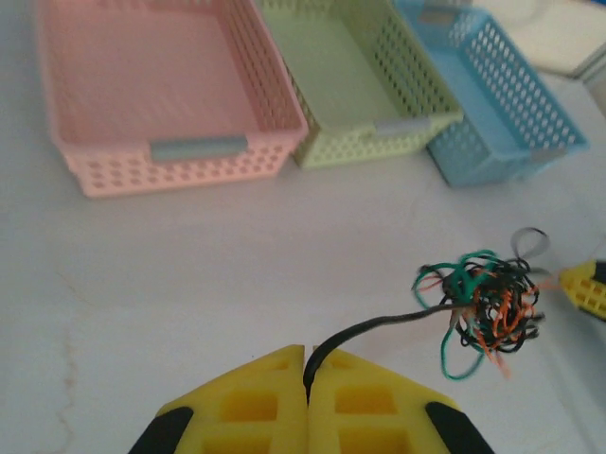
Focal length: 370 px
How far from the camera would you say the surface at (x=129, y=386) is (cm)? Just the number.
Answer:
28
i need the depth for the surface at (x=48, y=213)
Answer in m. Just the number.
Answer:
0.32
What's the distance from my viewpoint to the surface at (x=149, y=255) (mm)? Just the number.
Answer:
331
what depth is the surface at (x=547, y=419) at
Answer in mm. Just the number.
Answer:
383
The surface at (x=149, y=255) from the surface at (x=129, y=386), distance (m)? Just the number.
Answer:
0.11
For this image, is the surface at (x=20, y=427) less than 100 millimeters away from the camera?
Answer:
Nope.
